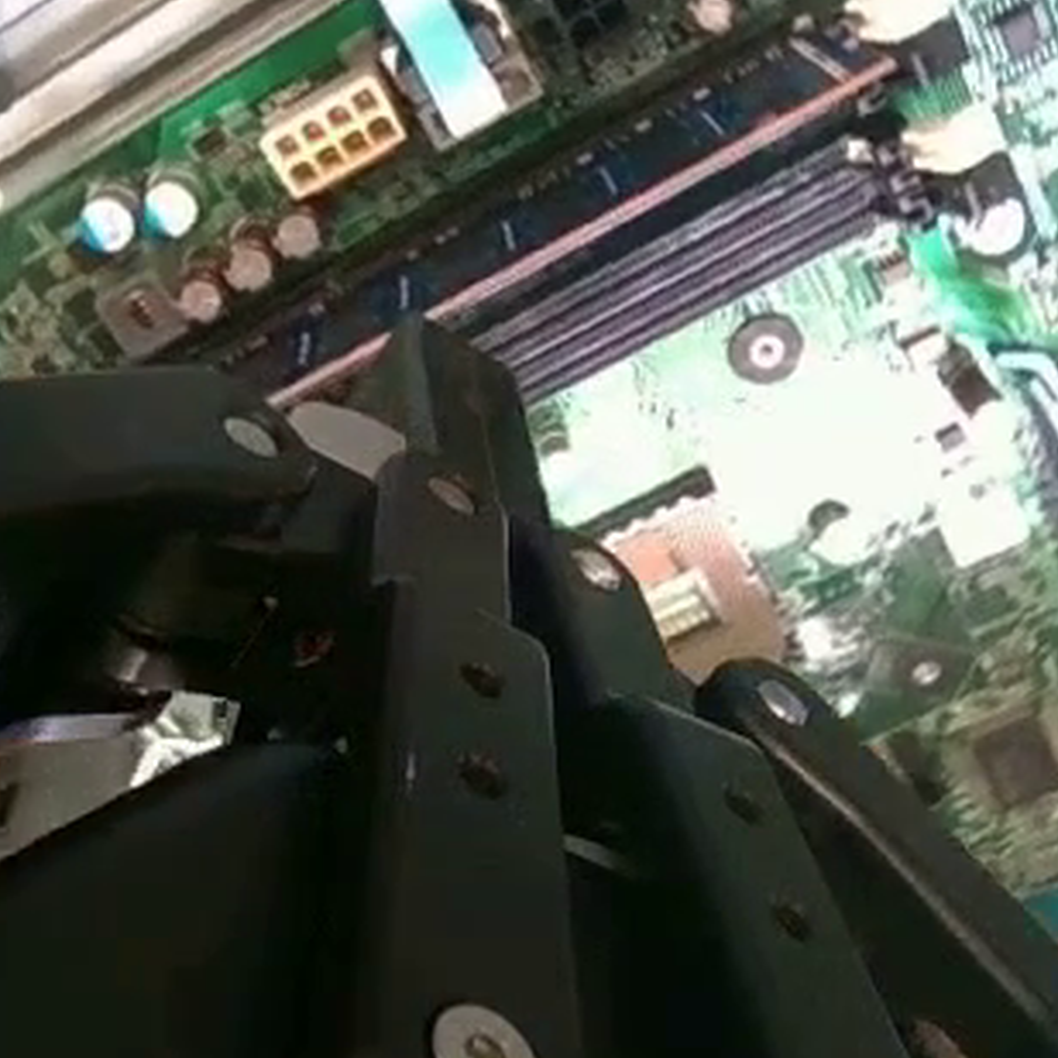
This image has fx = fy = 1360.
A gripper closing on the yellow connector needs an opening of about 1 cm.
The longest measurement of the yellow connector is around 2 cm.
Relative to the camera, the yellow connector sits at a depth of 19 cm.
